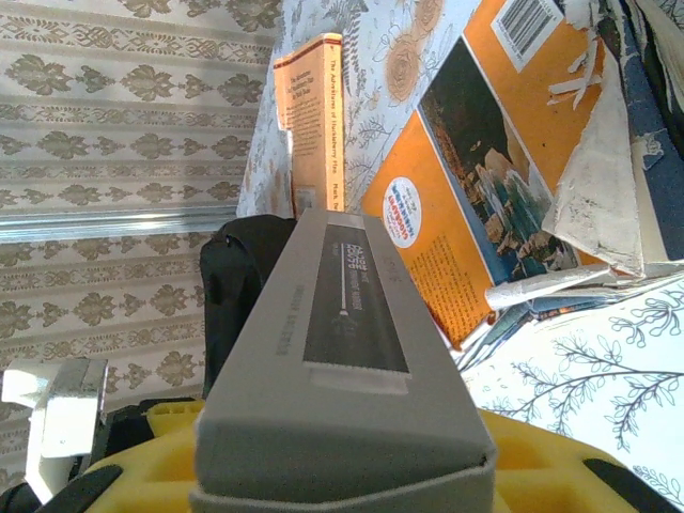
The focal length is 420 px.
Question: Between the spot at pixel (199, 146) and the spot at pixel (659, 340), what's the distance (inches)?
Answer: In the real scene, the spot at pixel (199, 146) and the spot at pixel (659, 340) are separated by 29.8 in, point to point.

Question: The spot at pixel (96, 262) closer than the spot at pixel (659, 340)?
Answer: No.

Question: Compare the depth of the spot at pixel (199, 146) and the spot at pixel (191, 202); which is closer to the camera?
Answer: Between the spot at pixel (199, 146) and the spot at pixel (191, 202), the lens is nearest to the spot at pixel (199, 146).

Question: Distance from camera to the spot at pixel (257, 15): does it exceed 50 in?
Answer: No.

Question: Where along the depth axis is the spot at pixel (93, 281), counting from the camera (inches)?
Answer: Measured from the camera, the spot at pixel (93, 281) is 32.4 in away.

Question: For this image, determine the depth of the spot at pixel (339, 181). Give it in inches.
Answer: The spot at pixel (339, 181) sits 15.4 in from the camera.

